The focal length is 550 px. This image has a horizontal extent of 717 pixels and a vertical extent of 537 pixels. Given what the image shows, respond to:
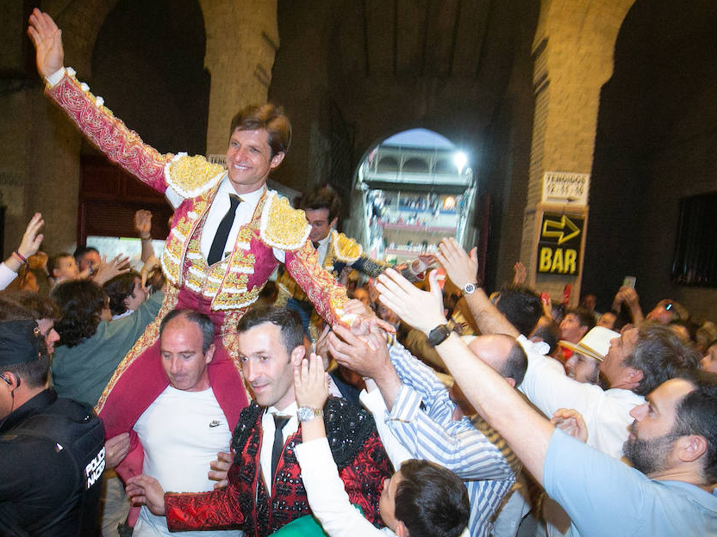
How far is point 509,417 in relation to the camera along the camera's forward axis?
159cm

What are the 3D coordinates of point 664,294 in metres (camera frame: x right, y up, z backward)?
(5.92, -0.55, -10.97)

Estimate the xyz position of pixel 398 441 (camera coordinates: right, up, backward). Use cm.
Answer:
(15, -66, -206)

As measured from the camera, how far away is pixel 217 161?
671 centimetres

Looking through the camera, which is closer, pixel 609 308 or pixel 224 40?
pixel 224 40

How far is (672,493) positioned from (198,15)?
36.9 ft

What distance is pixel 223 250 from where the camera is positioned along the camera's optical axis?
2676mm

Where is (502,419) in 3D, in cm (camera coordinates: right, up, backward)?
(42, -44, -160)

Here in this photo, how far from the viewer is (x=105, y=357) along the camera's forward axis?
3.01 m

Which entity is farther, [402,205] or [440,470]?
[402,205]

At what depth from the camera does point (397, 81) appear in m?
15.2

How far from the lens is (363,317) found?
7.07 ft

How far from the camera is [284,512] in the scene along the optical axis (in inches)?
76.6

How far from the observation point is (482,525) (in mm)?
2231

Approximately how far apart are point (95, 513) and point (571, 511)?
66.1 inches

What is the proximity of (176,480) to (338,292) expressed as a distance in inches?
44.7

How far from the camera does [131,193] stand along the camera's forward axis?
8801 millimetres

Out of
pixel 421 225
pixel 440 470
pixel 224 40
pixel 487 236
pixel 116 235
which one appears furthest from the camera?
pixel 421 225

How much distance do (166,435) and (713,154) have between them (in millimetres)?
10503

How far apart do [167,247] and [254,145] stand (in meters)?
0.67

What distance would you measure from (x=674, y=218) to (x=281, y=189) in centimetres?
784

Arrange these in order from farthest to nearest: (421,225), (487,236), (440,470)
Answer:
(421,225) → (487,236) → (440,470)
